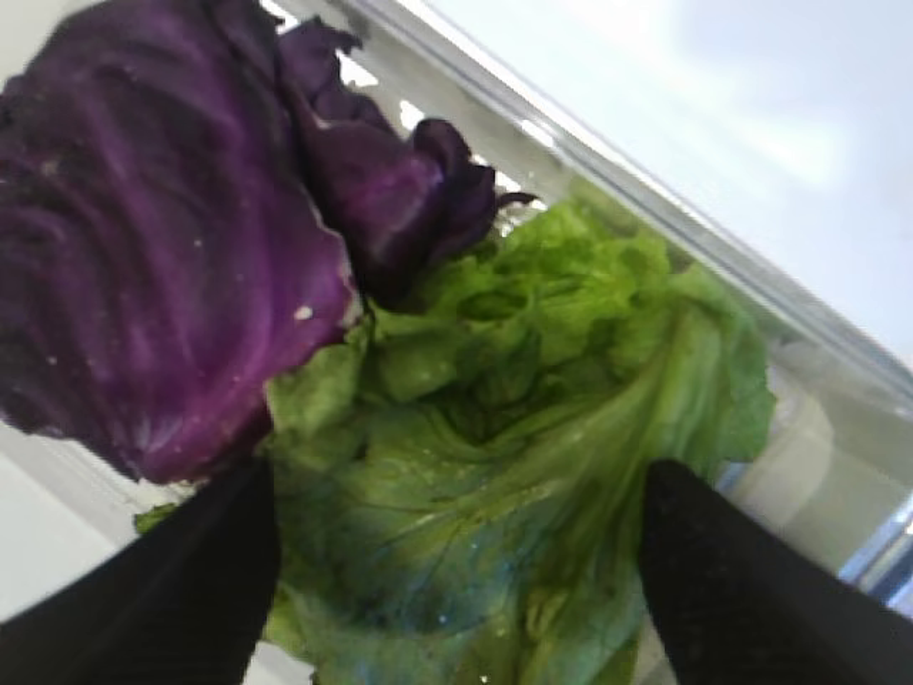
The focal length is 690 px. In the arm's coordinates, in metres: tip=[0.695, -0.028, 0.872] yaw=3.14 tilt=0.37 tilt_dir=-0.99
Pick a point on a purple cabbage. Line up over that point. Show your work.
Purple cabbage: at (194, 167)
Going straight down, the gripper lands at: (475, 486)
Gap right in the picture ≈ -0.049 m
Gap up in the picture ≈ 0.059 m
Picture right, in the arm's axes = (cos(yaw), sin(yaw)) = (cos(3.14), sin(3.14)) = (-1.000, 0.002)
Picture up, in the arm's axes = (-sin(yaw), cos(yaw)) = (-0.002, -1.000)
Move = gap right · picture right + gap up · picture up = -0.049 · (-1.000, 0.002) + 0.059 · (-0.002, -1.000) = (0.049, -0.059) m
New position = tip + move = (0.695, -0.028) + (0.049, -0.059) = (0.744, -0.087) m
Length of the move = √(0.049² + (-0.059)²) = 0.077 m
Lined up already (within 0.02 m)? 0.077 ≥ 0.02, so no
